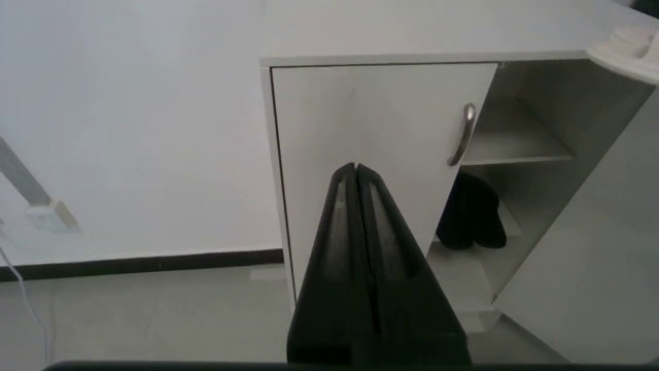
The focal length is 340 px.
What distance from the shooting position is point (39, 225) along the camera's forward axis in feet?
2.879

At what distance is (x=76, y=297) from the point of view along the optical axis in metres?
1.028

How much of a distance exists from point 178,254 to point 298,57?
89.2cm

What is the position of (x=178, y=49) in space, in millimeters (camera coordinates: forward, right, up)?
(633, -282, 265)

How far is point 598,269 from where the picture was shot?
0.638 metres

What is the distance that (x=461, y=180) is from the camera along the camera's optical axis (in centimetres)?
85.1

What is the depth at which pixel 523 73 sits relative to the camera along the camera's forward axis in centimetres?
74.8

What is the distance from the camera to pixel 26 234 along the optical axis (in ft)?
3.045

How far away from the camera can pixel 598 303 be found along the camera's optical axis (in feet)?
2.200

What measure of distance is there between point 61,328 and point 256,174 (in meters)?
0.743

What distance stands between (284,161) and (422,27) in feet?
0.794

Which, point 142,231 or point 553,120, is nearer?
point 553,120

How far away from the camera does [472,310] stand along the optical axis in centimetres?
89.3

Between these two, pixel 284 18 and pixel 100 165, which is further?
pixel 100 165

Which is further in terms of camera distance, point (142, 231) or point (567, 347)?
point (142, 231)

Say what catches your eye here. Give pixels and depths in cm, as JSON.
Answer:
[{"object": "shelf", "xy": [519, 144], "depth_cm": 64.0}, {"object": "shut door", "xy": [350, 108], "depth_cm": 40.0}, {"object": "cabinet", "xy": [434, 30], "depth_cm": 41.3}]

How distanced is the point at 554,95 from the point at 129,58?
2.722 feet

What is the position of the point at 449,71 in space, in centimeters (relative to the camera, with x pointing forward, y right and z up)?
(38.6, 13.8, 13.6)
